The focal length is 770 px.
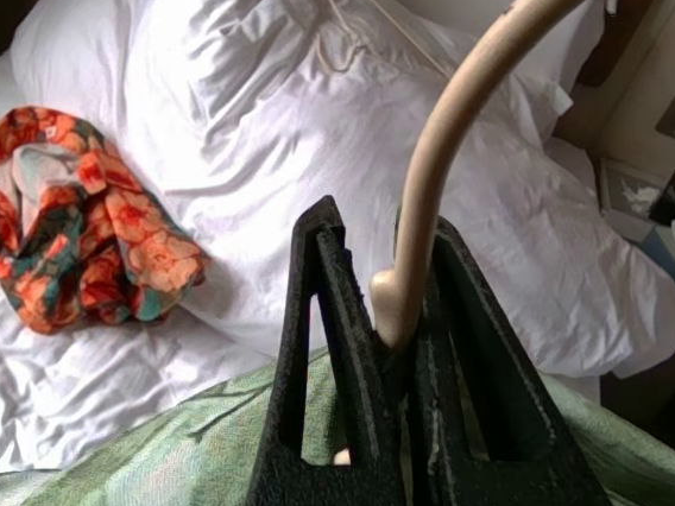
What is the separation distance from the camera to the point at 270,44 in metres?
1.036

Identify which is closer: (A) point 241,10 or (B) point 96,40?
(A) point 241,10

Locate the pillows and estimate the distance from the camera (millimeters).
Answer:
[298, 71], 1043 millimeters

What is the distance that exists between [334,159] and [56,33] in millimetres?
571

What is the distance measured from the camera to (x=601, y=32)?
4.914 feet

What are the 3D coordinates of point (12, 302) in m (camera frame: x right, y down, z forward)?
(-0.427, 0.064, 0.990)

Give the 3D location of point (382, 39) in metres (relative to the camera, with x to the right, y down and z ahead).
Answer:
(0.064, -0.318, 1.142)

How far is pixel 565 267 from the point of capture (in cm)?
108.0

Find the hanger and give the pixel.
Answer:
(496, 27)

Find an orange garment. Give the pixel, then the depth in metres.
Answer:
[74,222], 0.983 metres

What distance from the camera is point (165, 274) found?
38.22 inches

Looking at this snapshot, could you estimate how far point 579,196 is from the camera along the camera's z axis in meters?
1.173

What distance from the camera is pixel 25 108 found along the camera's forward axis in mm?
1165

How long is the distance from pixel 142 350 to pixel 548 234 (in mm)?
582

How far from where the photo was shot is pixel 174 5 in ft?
3.437

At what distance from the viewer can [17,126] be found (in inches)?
45.51

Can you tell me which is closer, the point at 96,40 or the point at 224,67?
the point at 224,67

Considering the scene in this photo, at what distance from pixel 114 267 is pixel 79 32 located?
460 mm

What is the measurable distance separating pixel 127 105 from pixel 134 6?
17.7cm
